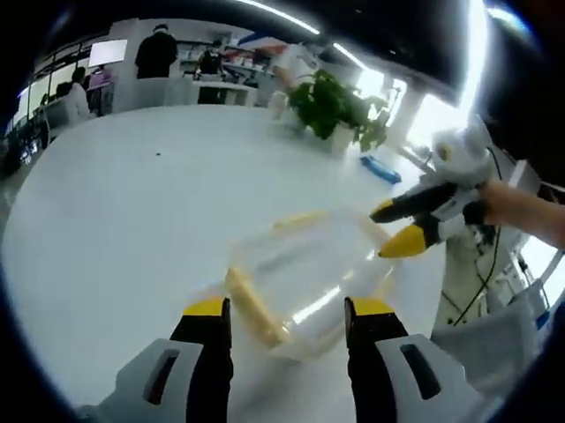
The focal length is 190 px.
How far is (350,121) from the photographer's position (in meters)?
0.57

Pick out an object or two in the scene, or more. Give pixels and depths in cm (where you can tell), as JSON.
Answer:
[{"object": "potted plant", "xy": [340, 106], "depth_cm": 52.3}, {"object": "yellow latch", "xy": [252, 307]}, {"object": "clear plastic container", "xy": [305, 269]}, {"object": "white table", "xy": [132, 229], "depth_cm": 18.1}]

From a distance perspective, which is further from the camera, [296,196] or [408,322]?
[296,196]

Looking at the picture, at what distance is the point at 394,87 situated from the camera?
1.60 m

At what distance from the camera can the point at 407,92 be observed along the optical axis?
3.08 meters

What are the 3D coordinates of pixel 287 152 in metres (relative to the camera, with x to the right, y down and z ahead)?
(-0.002, -0.166, 0.514)

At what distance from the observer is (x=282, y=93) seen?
0.75 m

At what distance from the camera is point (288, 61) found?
105.7cm

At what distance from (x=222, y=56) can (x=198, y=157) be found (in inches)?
184.12

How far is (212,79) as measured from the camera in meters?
2.99

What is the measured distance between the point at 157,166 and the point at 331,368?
41.7 centimetres

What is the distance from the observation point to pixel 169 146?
36.4cm

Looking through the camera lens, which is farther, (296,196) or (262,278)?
(296,196)

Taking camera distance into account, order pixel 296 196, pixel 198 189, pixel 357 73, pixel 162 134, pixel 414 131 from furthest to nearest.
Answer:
1. pixel 357 73
2. pixel 414 131
3. pixel 162 134
4. pixel 296 196
5. pixel 198 189

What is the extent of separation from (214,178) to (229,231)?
0.13 meters

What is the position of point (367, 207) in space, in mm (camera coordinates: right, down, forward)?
(187, -9, 414)

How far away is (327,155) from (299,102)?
8.66 inches

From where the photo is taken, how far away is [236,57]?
3394 mm
